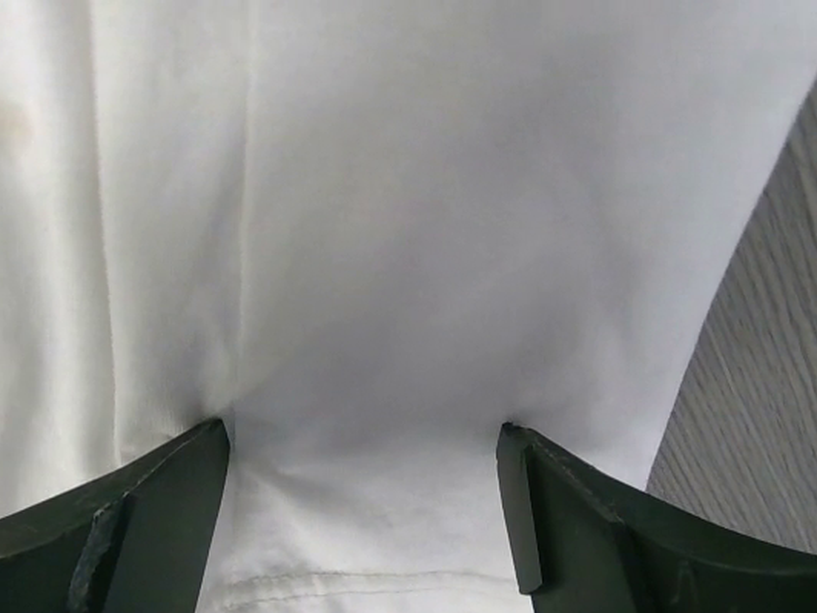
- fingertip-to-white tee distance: 5.2 cm
